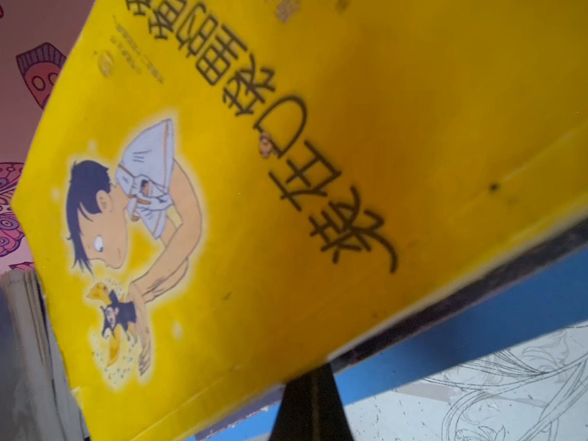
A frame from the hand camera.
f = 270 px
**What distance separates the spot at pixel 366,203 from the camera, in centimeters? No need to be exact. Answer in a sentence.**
From the viewpoint of this photo, the spot at pixel 366,203 is 6 cm away.

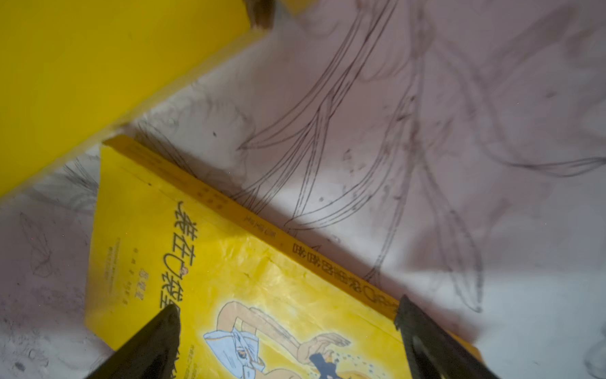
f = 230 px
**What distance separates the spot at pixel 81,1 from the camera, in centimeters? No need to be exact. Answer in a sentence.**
From the viewpoint of this photo, the spot at pixel 81,1 is 10 cm away.

